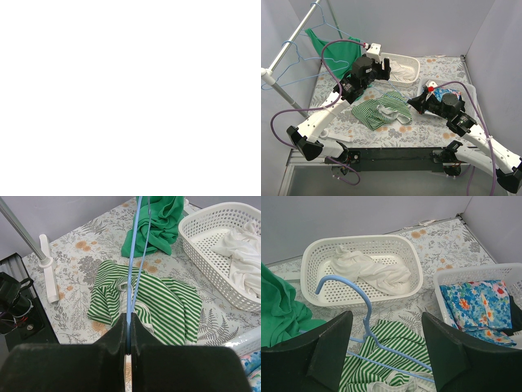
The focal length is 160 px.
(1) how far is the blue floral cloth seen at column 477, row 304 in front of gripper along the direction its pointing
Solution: 21.3 centimeters
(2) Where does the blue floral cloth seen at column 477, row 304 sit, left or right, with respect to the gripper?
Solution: right
